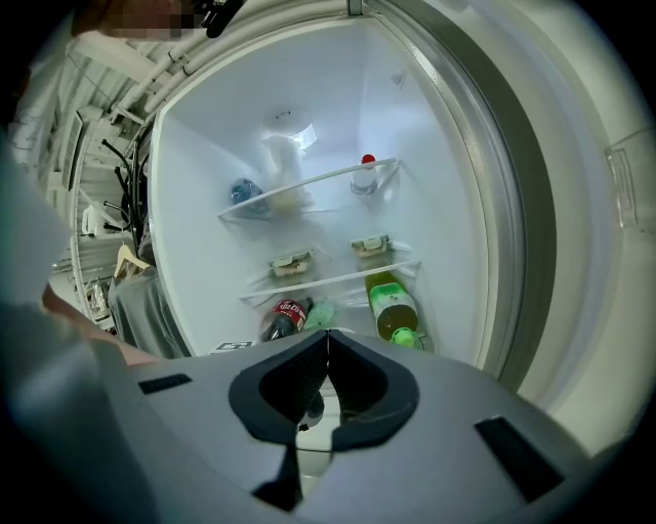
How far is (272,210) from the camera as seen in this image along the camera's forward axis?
1.435 feet

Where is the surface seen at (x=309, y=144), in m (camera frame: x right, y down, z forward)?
(-0.065, -0.364, 0.425)

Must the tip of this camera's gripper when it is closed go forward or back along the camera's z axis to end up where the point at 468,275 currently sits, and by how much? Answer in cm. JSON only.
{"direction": "forward", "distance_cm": 4.5}

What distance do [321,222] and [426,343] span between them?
0.49 meters

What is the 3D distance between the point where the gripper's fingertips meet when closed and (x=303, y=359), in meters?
0.03

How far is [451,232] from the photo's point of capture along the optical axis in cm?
17.1

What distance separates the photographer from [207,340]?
22.0cm

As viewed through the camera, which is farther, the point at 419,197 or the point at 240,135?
the point at 240,135

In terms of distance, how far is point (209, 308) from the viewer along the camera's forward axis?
0.25 m

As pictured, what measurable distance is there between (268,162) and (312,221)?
0.840 ft

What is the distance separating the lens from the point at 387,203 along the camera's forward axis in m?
0.38

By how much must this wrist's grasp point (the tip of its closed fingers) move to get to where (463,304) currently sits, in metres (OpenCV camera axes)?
(0.188, 0.008, 0.060)

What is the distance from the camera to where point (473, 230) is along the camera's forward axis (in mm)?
132

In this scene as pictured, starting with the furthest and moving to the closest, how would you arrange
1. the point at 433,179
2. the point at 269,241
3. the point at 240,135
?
the point at 269,241
the point at 240,135
the point at 433,179

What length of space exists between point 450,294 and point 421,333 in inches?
6.45

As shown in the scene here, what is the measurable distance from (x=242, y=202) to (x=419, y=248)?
0.40 metres

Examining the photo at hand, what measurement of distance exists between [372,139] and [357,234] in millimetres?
313

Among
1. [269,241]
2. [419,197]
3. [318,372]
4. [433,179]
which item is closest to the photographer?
[318,372]

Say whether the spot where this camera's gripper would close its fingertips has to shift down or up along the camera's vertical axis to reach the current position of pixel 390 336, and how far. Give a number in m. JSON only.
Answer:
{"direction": "down", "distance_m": 0.099}

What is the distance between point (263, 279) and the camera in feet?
1.47

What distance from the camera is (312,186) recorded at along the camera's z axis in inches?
21.31

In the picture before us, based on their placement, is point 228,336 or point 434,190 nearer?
point 434,190

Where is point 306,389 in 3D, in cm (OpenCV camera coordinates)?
(-1.4, 8.1, 7.9)

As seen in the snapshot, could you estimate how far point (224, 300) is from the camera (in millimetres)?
291

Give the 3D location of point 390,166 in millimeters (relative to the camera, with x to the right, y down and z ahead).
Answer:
(131, -202, 294)

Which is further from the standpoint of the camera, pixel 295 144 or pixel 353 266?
pixel 353 266

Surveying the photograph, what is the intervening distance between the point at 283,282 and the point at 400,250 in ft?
1.11
